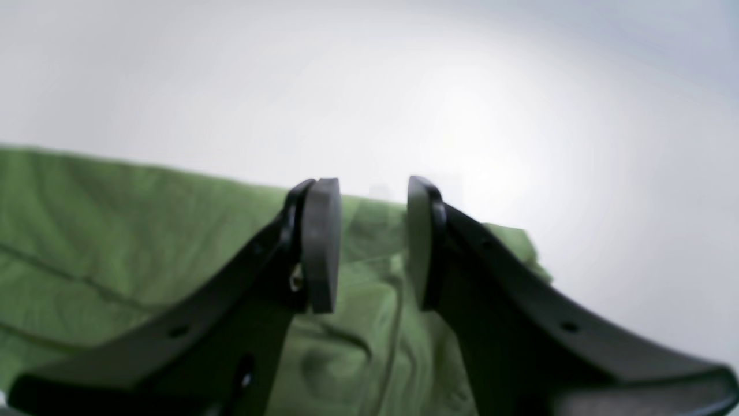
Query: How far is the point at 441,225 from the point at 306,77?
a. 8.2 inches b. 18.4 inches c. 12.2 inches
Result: a
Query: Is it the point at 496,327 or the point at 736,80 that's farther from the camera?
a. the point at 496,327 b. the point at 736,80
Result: b
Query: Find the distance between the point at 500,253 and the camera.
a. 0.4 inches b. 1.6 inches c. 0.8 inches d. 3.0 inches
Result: d
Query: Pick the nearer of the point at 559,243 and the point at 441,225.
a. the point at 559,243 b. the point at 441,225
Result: b
